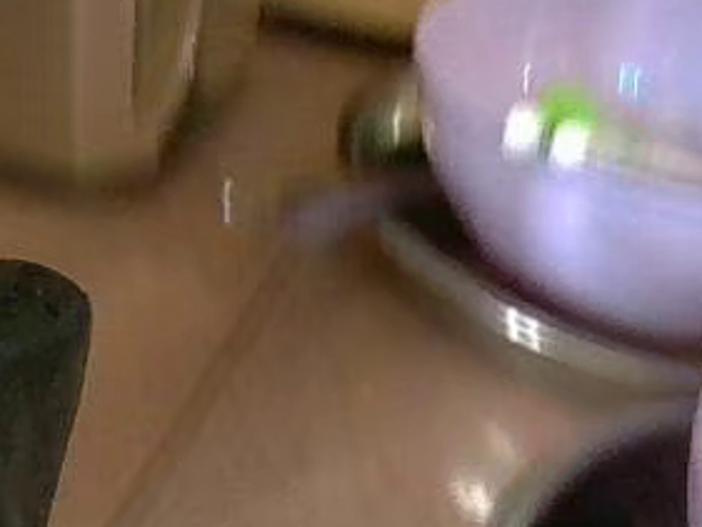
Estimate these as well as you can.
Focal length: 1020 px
the depth at point <693, 81>? Answer in metres. Just the number.
0.305
Distance, point <8, 138> to point <598, 508>? Answer in metres. Just the number.
0.180
Depth difference? point <71, 91> vs. point <598, 508>. Answer in metres. Just the number.
0.076
Would you say point <573, 378> or point <8, 138> is farther from the camera?
point <8, 138>
